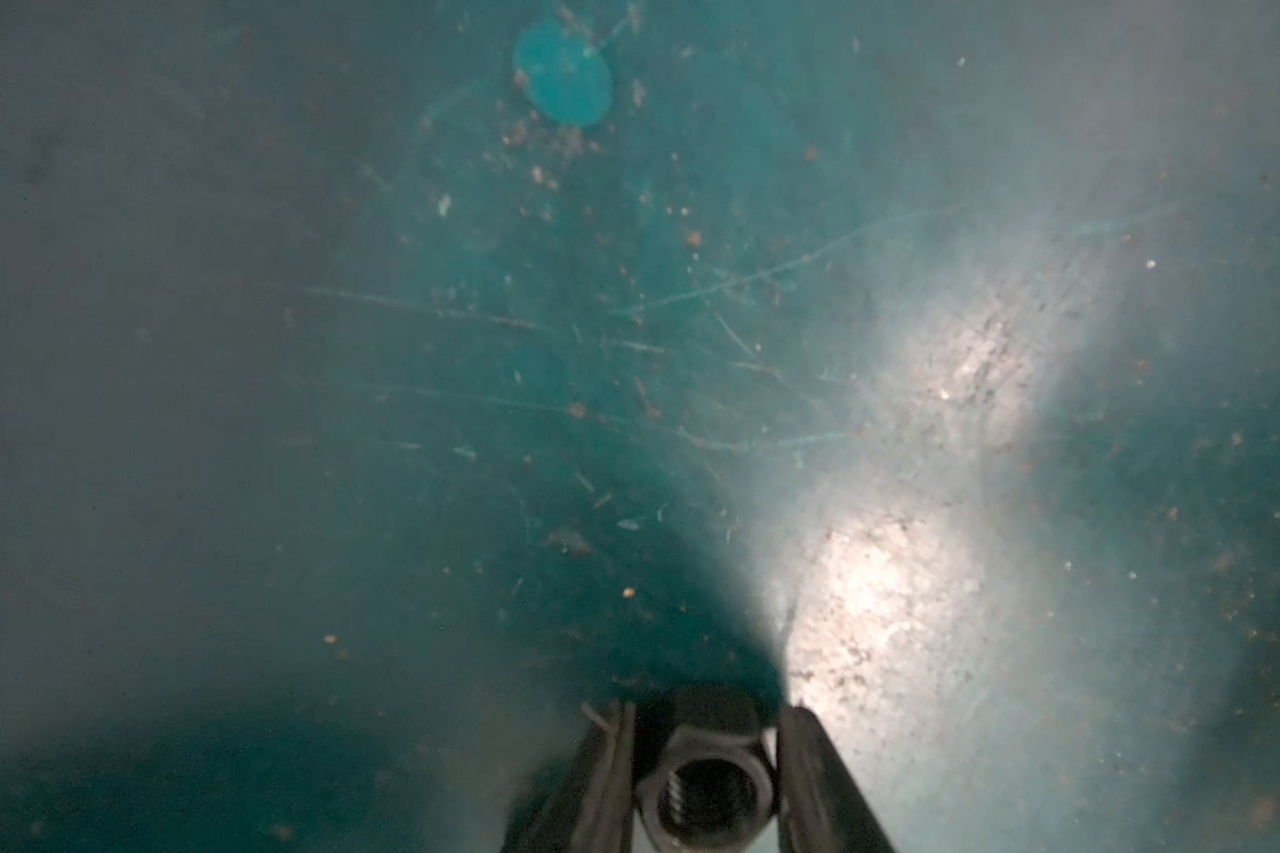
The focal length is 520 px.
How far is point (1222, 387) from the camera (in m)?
0.094
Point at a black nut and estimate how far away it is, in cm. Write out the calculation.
Pixel: (704, 786)
Edge pixels: (641, 772), (774, 772)
Size in the image = 774 - 641 = 133 px
True size ≈ 2.2 cm
Distance from the camera = focal length × true size / size in the image = 520 × 2.2 / 133 = 8.6 cm
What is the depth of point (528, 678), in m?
0.089
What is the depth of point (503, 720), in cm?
9.0
